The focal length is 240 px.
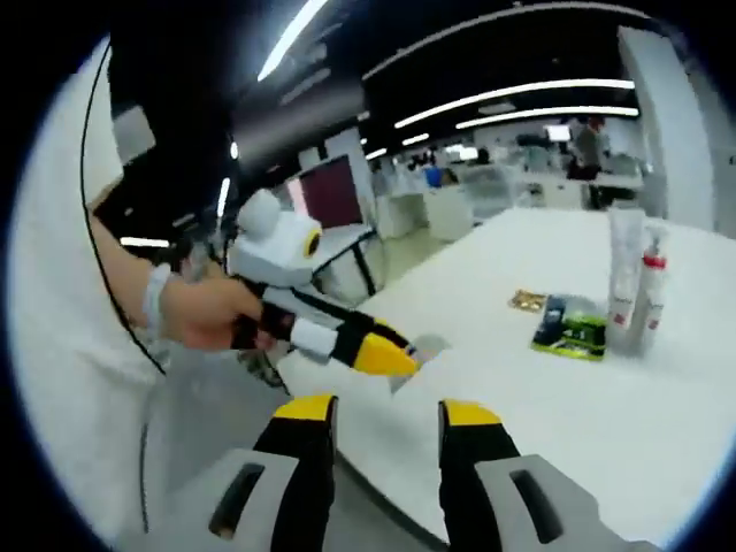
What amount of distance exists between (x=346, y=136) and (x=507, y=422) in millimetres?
4905

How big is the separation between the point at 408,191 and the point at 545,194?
6.186ft

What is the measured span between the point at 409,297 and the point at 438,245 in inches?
106.73

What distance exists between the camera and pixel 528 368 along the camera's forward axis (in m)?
0.277

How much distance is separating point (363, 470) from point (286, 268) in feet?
0.789

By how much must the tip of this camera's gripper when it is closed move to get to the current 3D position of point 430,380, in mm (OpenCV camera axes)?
(58, 80, 206)

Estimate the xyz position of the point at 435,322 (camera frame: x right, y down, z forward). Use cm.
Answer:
(10.2, 6.9, 46.5)

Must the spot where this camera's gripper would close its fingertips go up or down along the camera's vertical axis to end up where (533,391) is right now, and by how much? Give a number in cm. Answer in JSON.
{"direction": "down", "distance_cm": 7.4}

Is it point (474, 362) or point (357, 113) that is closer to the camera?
point (474, 362)

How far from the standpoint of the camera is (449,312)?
0.481 meters

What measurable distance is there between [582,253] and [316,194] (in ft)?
2.693

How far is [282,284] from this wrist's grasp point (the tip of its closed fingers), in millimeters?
133

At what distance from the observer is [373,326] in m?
0.247

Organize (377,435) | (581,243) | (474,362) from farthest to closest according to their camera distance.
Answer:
(581,243), (474,362), (377,435)

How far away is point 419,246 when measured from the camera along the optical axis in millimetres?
3594

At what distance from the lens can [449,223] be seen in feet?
9.215

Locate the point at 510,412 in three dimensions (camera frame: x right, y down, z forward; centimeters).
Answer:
(14.9, 14.7, 23.2)

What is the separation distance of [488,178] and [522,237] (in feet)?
4.257

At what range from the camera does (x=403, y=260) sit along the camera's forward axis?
129.24 inches

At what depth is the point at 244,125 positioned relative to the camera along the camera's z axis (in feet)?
2.143

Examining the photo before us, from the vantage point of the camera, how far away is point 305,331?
7.23 inches

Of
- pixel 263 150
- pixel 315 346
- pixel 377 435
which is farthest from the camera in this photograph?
pixel 263 150

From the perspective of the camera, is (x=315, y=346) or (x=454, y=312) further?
(x=454, y=312)

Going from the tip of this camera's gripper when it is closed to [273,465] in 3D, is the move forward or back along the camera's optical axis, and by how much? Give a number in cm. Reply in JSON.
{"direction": "back", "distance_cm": 7.8}

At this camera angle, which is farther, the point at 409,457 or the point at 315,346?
the point at 409,457

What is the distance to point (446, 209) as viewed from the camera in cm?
272.5

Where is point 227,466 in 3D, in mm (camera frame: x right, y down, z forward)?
(-44, 51, 44)
